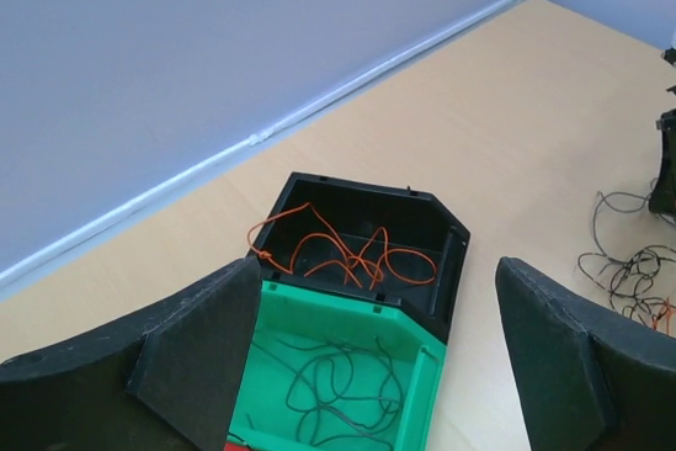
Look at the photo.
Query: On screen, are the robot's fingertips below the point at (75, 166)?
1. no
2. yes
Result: 2.
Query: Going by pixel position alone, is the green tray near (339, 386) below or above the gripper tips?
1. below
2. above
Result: 1.
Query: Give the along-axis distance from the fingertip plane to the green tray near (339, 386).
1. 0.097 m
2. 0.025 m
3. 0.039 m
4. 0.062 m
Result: 4.
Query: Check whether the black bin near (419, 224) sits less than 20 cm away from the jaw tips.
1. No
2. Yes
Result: 1.
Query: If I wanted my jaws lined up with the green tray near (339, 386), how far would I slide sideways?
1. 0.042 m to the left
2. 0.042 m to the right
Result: 1.
